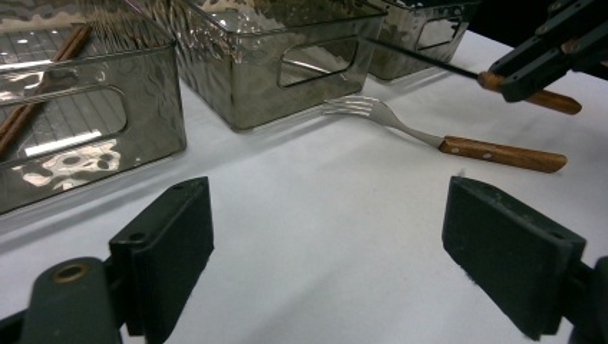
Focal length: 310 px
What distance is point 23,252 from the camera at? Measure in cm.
15.3 cm
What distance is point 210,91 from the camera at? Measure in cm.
24.9 cm
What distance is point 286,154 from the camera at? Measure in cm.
23.4 cm
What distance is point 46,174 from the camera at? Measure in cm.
16.4 cm
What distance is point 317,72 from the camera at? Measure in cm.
33.5 cm
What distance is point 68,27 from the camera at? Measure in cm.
33.5 cm
